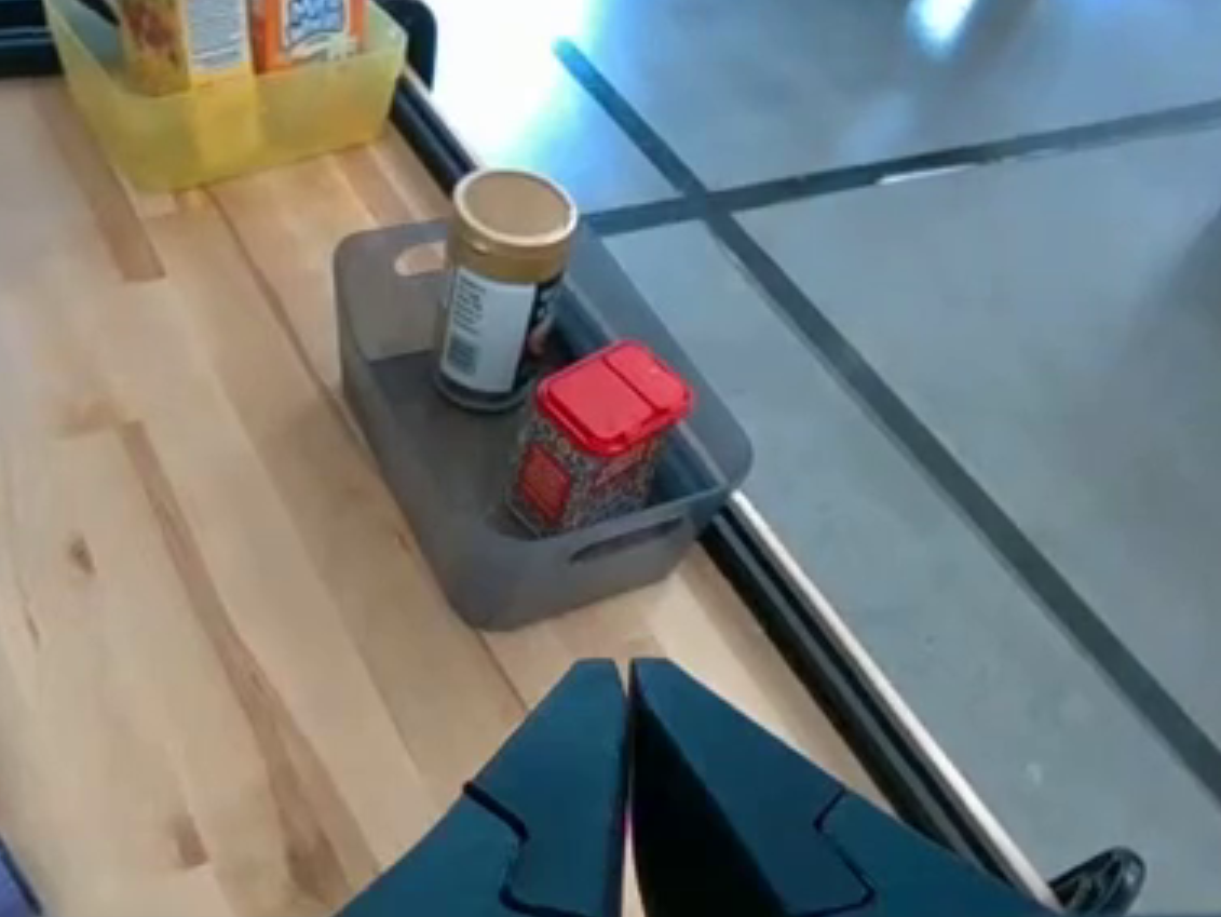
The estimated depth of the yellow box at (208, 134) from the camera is 0.61 metres.
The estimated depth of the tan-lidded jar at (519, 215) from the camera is 0.48 metres.
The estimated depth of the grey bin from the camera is 0.45 metres.
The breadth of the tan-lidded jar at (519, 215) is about 0.05 metres.
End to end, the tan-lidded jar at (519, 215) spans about 0.12 metres.
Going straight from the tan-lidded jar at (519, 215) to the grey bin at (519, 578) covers 0.17 metres.
